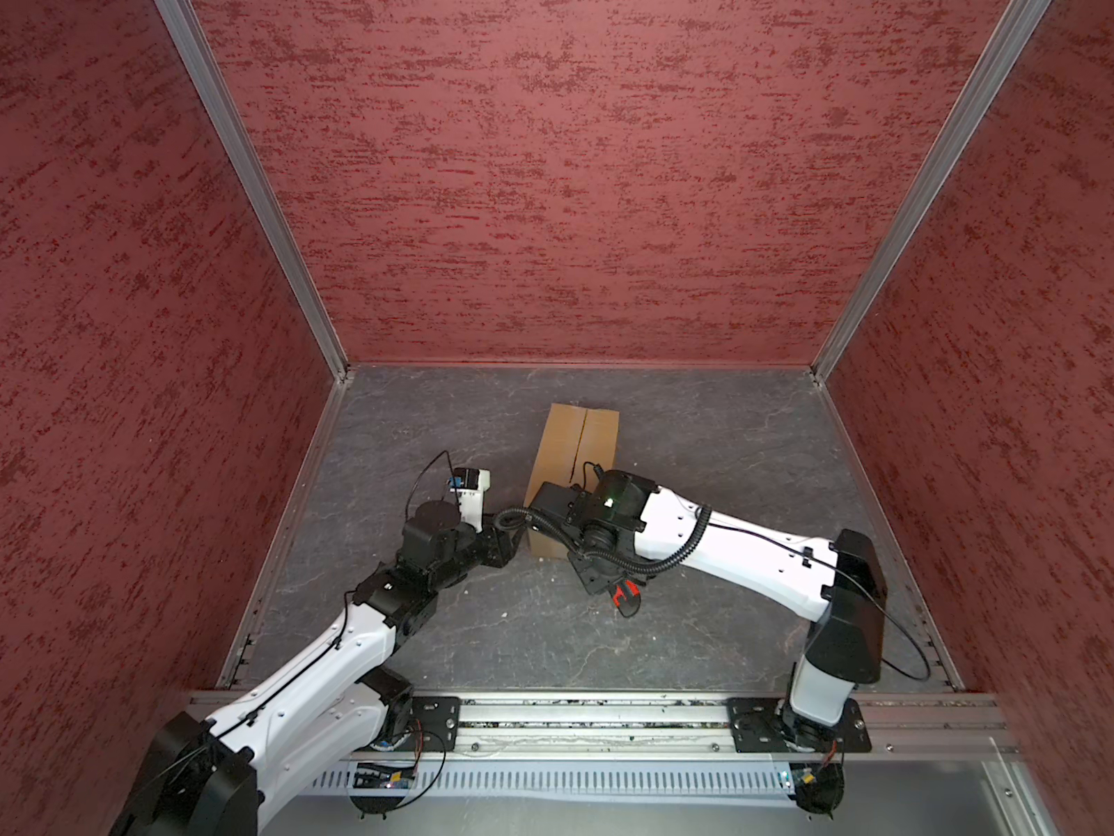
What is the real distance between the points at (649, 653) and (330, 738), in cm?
48.4
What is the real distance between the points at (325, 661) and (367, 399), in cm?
75.3
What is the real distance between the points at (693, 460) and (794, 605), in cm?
61.4
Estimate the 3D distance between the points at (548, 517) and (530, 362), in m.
0.73
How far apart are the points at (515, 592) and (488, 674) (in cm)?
13.6
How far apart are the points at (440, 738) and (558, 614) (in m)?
0.25
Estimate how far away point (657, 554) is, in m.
0.51
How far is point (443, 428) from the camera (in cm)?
111.7
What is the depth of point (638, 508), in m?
0.52
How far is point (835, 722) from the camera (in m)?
0.62
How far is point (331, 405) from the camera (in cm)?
121.8
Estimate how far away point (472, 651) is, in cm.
82.5
